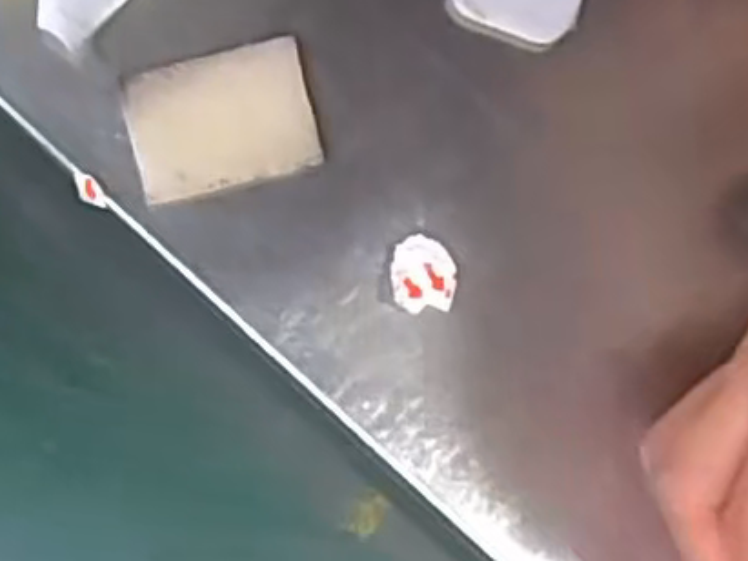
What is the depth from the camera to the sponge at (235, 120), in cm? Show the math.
Edges: (130, 145), (310, 99)
Physical span parallel to the image plane ≈ 5.5 cm
Apparent span = √((310 - 130)² + (145 - 99)²) = 186 px
Focal length ≈ 1240 px
Distance from the camera = focal length × physical span / apparent span = 1240 × 5.5 / 186 = 36.7 cm
